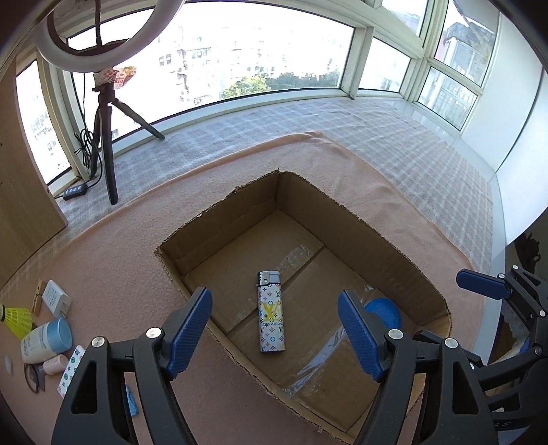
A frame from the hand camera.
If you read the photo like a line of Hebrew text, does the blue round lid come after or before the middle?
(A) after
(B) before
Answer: B
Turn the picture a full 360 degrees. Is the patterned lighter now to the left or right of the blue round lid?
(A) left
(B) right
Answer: A
